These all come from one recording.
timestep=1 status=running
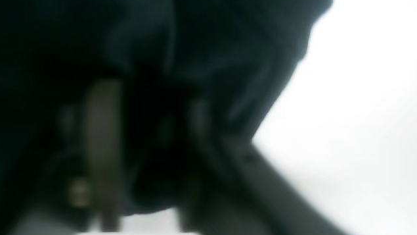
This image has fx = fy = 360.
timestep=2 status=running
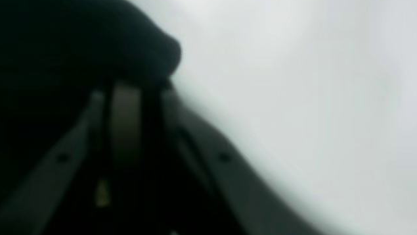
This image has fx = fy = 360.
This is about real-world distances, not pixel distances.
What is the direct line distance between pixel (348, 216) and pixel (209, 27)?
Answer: 8.0 centimetres
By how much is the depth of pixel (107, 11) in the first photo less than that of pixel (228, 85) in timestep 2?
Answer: 2.4 centimetres
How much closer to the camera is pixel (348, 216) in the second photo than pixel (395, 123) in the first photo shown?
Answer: 2.2 centimetres
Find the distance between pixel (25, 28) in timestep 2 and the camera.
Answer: 13.2 centimetres
